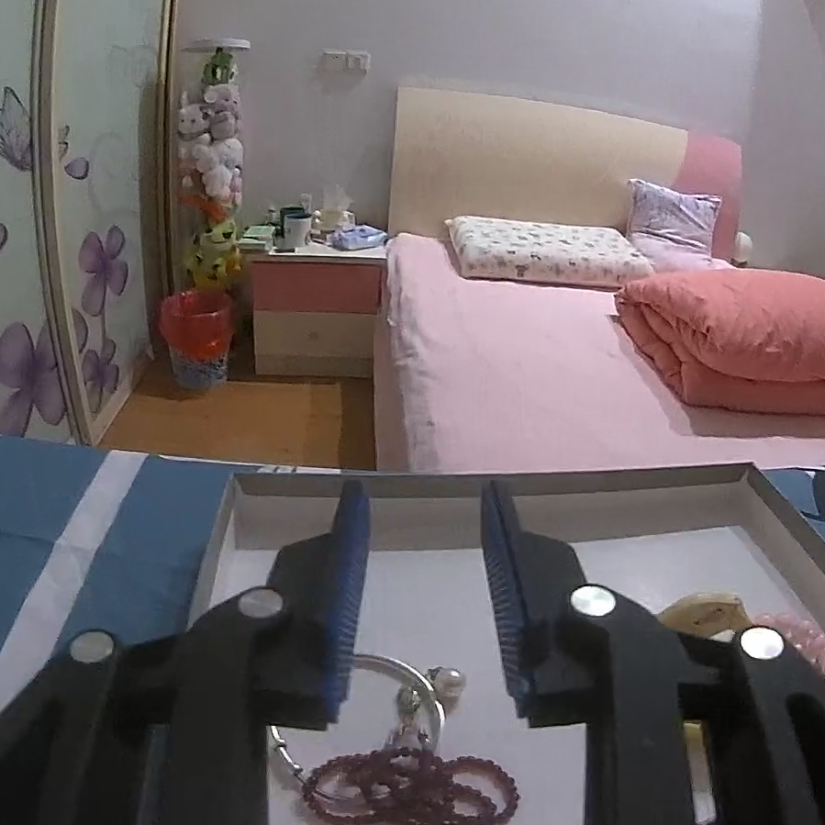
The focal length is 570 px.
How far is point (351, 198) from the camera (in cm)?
202.5
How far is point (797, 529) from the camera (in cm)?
27.2
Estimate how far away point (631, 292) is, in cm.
141.9
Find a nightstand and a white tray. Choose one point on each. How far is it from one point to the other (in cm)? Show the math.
Nightstand: at (317, 296), depth ≈ 181.2 cm
White tray: at (659, 537), depth ≈ 30.3 cm
Gap in the image plane ≈ 58.2 cm
Depth gap = 181.2 − 30.3 = 150.9 cm
Straight-line distance = √(gap in the image plane² + depth gap²) = √(58.2² + 150.9²) = 161.7 cm
